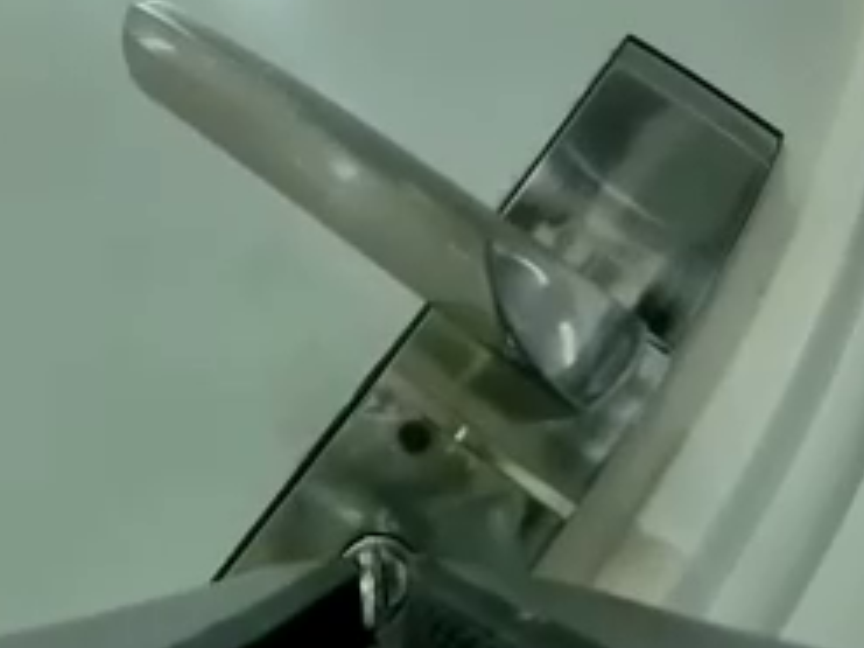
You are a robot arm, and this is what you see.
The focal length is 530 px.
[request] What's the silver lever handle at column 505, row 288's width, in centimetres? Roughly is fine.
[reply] That'd be about 2 centimetres.
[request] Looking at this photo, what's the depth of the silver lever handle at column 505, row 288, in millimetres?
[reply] Roughly 104 millimetres.
